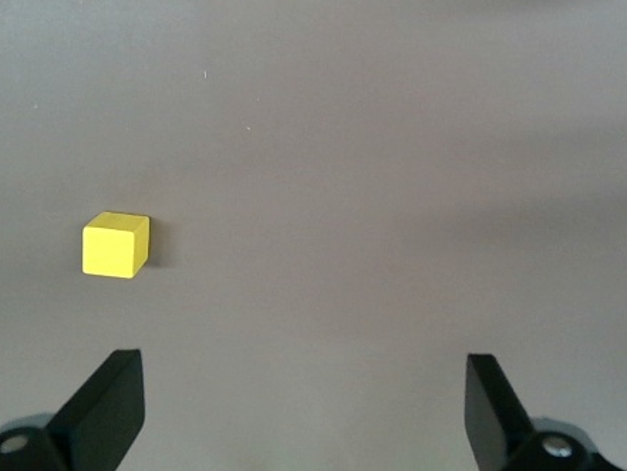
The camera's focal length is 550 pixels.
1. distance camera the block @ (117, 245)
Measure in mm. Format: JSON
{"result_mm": 532}
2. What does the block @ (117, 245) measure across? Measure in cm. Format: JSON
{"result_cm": 6.3}
